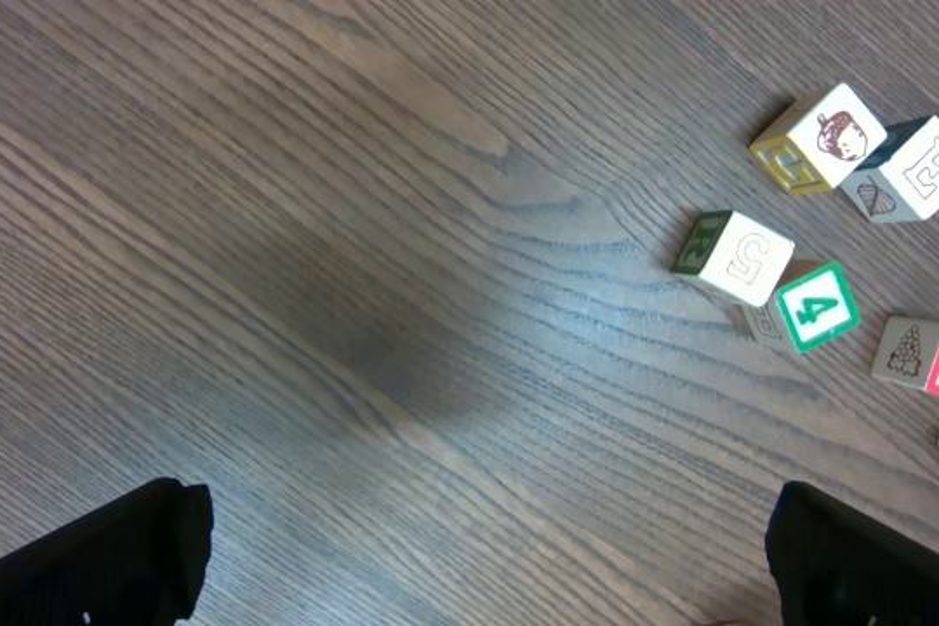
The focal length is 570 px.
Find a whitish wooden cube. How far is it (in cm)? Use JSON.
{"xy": [734, 258], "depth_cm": 22.5}
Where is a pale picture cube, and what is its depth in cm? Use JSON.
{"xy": [826, 131], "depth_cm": 22.2}
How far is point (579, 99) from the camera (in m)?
0.25
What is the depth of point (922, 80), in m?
0.25
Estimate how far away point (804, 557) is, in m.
0.08
